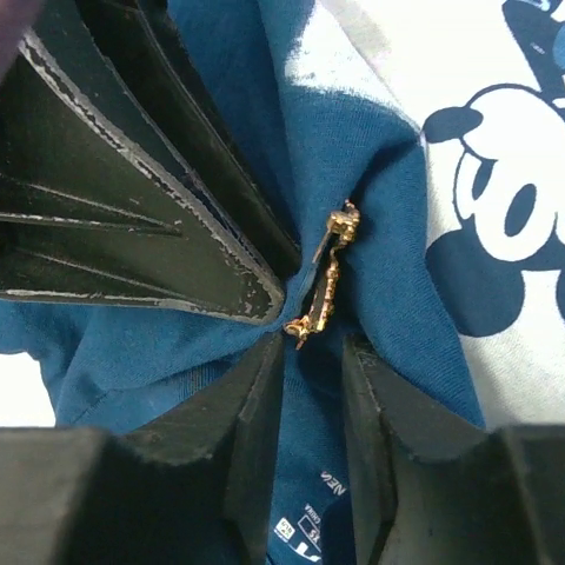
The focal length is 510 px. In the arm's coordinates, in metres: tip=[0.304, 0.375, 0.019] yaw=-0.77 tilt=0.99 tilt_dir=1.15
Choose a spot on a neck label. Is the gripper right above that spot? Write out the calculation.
Neck label: pixel (298, 525)
Spot straight below the gripper: (311, 344)
Error right in the image ≈ -0.004 m
Error up in the image ≈ -0.052 m
Image right, in the arm's axes = (cos(yaw), sin(yaw)) = (cos(-0.77), sin(-0.77)) = (0.718, -0.696)
Image up, in the arm's axes = (-sin(yaw), cos(yaw)) = (0.696, 0.718)
Move = error right × image right + error up × image up = -0.004 × (0.718, -0.696) + (-0.052) × (0.696, 0.718) = (-0.039, -0.035) m
New position = tip + move = (0.304, 0.375) + (-0.039, -0.035) = (0.265, 0.340) m
Length of the move = √((-0.039)² + (-0.035)²) = 0.052 m
Lined up (within 0.02 m)? 0.052 ≥ 0.02, so no
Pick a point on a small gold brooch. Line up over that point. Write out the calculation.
Small gold brooch: pixel (327, 271)
Spot straight below the gripper: (311, 344)
Error right in the image ≈ 0.009 m
Error up in the image ≈ 0.021 m
Image right, in the arm's axes = (cos(yaw), sin(yaw)) = (cos(-0.77), sin(-0.77)) = (0.718, -0.696)
Image up, in the arm's axes = (-sin(yaw), cos(yaw)) = (0.696, 0.718)
Move = error right × image right + error up × image up = 0.009 × (0.718, -0.696) + 0.021 × (0.696, 0.718) = (0.021, 0.009) m
New position = tip + move = (0.304, 0.375) + (0.021, 0.009) = (0.325, 0.384) m
Length of the move = √(0.021² + 0.009²) = 0.023 m
Lined up before moving (within 0.02 m)? 0.023 ≥ 0.02, so no
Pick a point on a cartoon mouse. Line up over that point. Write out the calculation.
Cartoon mouse: pixel (556, 201)
Spot straight below the gripper: (311, 344)
Error right in the image ≈ 0.066 m
Error up in the image ≈ 0.037 m
Image right, in the arm's axes = (cos(yaw), sin(yaw)) = (cos(-0.77), sin(-0.77)) = (0.718, -0.696)
Image up, in the arm's axes = (-sin(yaw), cos(yaw)) = (0.696, 0.718)
Move = error right × image right + error up × image up = 0.066 × (0.718, -0.696) + 0.037 × (0.696, 0.718) = (0.073, -0.019) m
New position = tip + move = (0.304, 0.375) + (0.073, -0.019) = (0.377, 0.356) m
Length of the move = √(0.073² + (-0.019)²) = 0.075 m
Lined up before moving (within 0.02 m)? 0.075 ≥ 0.02, so no
